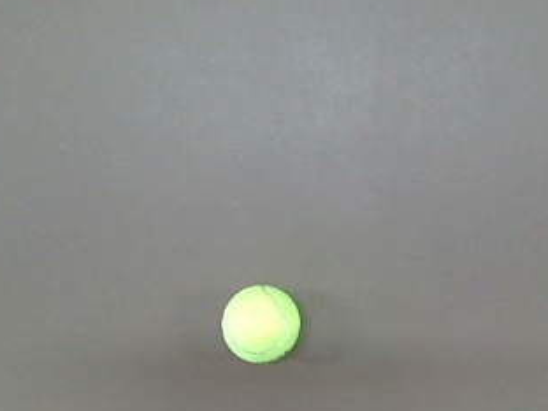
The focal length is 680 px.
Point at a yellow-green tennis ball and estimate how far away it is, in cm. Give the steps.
Position in the image: (260, 317)
Edges: (222, 324), (299, 324)
Size in the image = 299 − 222 = 77 px
Physical size ≈ 6.5 cm
Distance = focal length × physical size / size in the image = 680 × 6.5 / 77 = 57.4 cm
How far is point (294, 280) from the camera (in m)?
0.61
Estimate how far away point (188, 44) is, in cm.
58.0
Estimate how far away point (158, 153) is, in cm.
59.4
